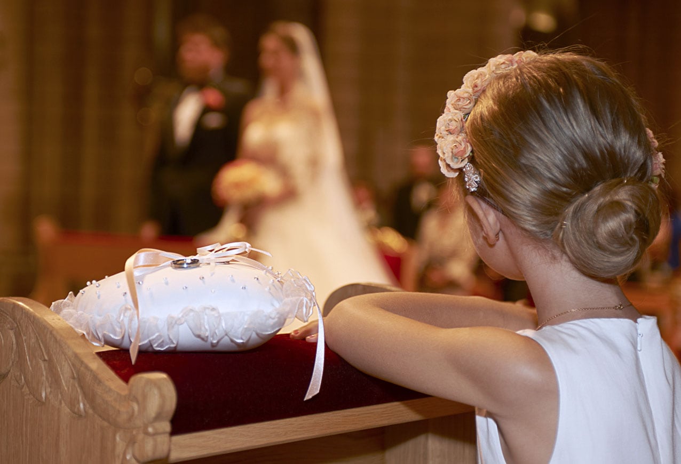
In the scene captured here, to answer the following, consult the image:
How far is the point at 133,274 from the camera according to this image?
126 cm

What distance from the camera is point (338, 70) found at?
10.6m

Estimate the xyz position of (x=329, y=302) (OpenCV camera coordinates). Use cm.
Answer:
(-3, 18, 197)

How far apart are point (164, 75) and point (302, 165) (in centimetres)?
472

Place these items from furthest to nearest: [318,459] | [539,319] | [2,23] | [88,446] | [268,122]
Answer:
1. [2,23]
2. [268,122]
3. [318,459]
4. [539,319]
5. [88,446]

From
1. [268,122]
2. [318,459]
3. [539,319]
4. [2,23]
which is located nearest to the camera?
[539,319]

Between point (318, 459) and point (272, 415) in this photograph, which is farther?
point (318, 459)

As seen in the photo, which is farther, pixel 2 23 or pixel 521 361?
pixel 2 23

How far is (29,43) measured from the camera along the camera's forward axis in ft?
31.9

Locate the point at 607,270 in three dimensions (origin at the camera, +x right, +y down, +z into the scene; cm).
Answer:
(43, 6, 127)

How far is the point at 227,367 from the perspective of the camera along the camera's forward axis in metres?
1.25

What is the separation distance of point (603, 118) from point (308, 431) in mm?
709

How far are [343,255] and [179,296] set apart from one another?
16.0 ft

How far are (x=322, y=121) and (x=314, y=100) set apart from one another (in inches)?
7.5

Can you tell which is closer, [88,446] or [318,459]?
[88,446]

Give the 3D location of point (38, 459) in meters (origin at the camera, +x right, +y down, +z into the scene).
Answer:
(-0.49, 0.37, 1.27)

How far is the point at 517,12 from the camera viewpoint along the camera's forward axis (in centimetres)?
1049

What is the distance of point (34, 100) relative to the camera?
986 centimetres

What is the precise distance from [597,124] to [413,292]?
0.51 meters

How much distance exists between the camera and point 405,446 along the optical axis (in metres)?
1.82

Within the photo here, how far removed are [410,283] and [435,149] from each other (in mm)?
5214

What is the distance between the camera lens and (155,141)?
9.45 m

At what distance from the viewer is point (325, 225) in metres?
6.25
